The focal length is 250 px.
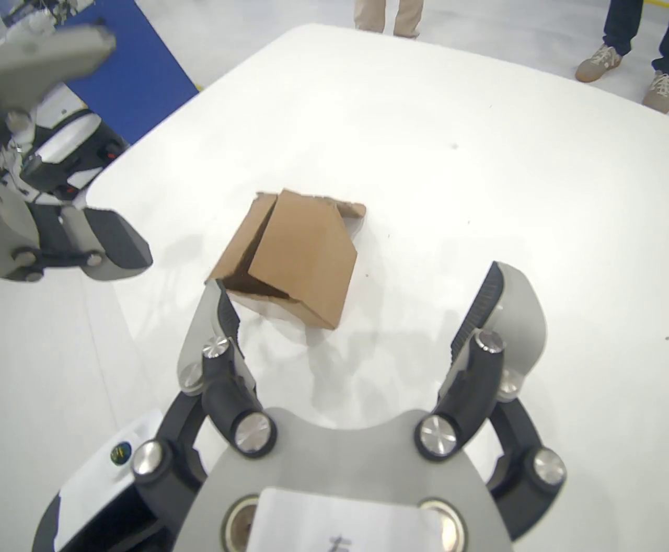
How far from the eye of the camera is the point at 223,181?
1.170ft

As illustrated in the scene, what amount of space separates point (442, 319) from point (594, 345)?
109 millimetres

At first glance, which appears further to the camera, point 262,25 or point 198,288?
point 262,25

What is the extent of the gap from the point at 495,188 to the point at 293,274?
0.224m

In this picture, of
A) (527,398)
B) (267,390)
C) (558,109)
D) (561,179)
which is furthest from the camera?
(558,109)

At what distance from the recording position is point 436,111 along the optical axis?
1.067 ft

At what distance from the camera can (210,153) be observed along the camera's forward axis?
0.395 m

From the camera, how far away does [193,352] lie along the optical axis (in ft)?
0.276

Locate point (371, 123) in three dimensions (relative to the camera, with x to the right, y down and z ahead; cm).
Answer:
(4.2, -18.7, 34.1)

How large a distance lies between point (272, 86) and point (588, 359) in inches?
22.43

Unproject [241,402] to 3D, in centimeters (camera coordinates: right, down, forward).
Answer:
(-2.8, 4.0, 6.7)

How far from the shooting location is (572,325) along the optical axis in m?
0.186

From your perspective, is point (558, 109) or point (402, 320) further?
point (558, 109)

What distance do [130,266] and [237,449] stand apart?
15.1cm

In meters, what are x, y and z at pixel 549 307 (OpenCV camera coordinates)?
(0.166, 0.038, 0.196)

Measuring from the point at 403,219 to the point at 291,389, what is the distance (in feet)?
0.643

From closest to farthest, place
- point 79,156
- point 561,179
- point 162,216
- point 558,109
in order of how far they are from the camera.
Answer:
point 561,179 < point 558,109 < point 162,216 < point 79,156

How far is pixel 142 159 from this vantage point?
437 mm

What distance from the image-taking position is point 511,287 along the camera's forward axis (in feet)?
0.265

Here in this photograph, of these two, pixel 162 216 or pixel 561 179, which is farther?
pixel 162 216

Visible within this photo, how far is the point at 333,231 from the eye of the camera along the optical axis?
0.191 m

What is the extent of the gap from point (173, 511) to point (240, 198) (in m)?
0.328

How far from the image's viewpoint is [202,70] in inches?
82.19
